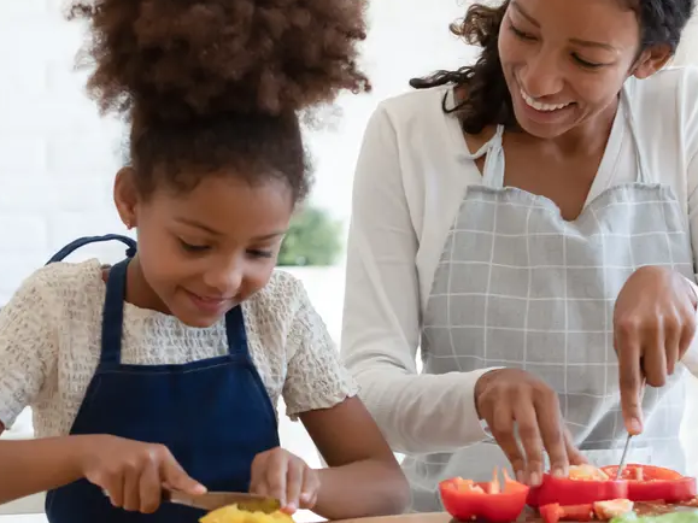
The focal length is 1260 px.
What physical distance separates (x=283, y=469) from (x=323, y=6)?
1.48ft

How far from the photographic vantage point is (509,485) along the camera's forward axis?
46.8 inches

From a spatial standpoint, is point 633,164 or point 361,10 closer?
point 361,10

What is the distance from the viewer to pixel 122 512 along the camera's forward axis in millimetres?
1252

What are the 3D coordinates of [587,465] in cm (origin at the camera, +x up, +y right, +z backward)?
(-20, 24, -125)

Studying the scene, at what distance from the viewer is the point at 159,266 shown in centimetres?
120

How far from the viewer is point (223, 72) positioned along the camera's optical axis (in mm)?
1173

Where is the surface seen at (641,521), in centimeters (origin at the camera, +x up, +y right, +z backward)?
(-21, 23, -100)

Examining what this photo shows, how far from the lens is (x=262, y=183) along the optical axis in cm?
121

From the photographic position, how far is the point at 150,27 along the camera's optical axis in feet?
3.83

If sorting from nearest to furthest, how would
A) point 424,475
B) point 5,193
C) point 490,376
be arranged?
point 490,376 → point 424,475 → point 5,193

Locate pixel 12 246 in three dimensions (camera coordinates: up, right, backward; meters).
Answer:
(0.03, -0.74, -2.79)

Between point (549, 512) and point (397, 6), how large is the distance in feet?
7.20

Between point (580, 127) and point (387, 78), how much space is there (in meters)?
1.62

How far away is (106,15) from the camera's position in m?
1.22

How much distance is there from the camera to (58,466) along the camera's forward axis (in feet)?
3.72

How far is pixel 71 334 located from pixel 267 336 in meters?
0.21

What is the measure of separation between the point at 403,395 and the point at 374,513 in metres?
0.21

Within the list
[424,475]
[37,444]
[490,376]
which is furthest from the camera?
[424,475]

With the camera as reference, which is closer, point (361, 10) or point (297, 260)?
point (361, 10)

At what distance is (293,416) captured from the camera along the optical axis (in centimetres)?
136

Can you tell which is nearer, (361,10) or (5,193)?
(361,10)

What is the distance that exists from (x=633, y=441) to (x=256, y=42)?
72cm
